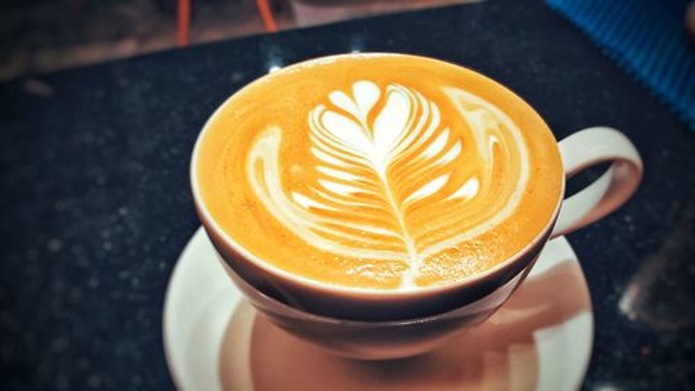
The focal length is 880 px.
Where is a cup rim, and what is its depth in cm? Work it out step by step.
Location: (346, 288)
Opposite edges: (193, 191), (549, 230)
Size in the image = sqrt((549 - 193)^2 + (230 - 191)^2) = 358 px
Real size: about 9.7 cm
Distance = focal length * real size / size in the image = 880 * 9.7 / 358 = 23.8 cm
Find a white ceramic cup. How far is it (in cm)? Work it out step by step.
Location: (424, 302)
Opposite edges: (266, 315), (637, 185)
Size in the image = sqrt((637 - 266)^2 + (315 - 185)^2) = 393 px
Real size: about 10.8 cm
Distance = focal length * real size / size in the image = 880 * 10.8 / 393 = 24.2 cm
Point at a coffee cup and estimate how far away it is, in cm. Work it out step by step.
Location: (428, 246)
Opposite edges: (195, 201), (637, 184)
Size in the image = sqrt((637 - 195)^2 + (201 - 184)^2) = 442 px
Real size: about 13.2 cm
Distance = focal length * real size / size in the image = 880 * 13.2 / 442 = 26.3 cm
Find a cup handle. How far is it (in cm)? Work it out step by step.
Location: (603, 185)
Opposite edges: (574, 230), (616, 131)
Size in the image = sqrt((616 - 574)^2 + (230 - 131)^2) = 108 px
Real size: about 3.4 cm
Distance = focal length * real size / size in the image = 880 * 3.4 / 108 = 27.7 cm
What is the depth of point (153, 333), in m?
0.308
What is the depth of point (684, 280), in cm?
32.6
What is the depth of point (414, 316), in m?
0.237
